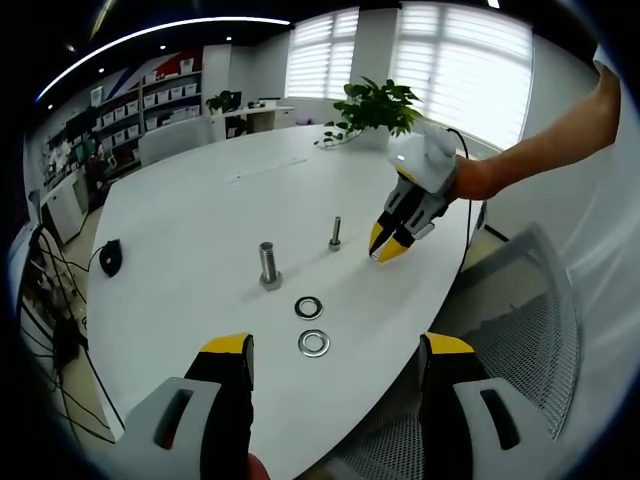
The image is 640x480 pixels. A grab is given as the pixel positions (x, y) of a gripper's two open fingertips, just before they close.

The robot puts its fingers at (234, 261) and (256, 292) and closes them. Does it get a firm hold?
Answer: No

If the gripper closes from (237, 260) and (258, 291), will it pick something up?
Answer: No

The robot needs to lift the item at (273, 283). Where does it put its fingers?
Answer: [[252, 258], [286, 271]]

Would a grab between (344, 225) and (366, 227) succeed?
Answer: No

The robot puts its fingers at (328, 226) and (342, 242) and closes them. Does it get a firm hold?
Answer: Yes

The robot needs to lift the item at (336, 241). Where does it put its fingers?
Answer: [[324, 232], [347, 234]]

